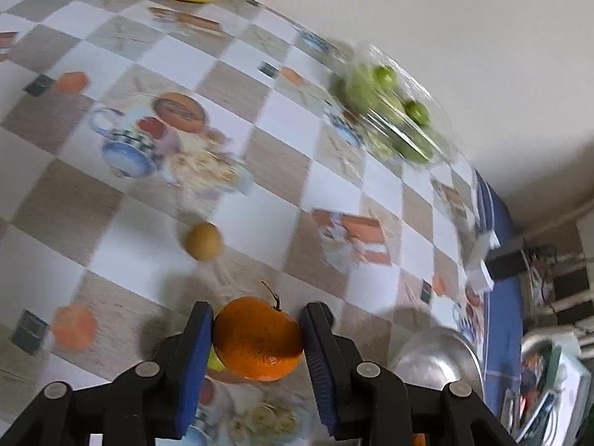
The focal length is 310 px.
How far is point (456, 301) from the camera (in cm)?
34.4
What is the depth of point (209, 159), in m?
0.257
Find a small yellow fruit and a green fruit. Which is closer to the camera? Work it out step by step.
Small yellow fruit: at (204, 242), depth ≈ 21.0 cm
Green fruit: at (416, 111), depth ≈ 40.5 cm
Depths: 21.0 < 40.5
Closer to the camera: small yellow fruit
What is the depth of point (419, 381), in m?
0.272
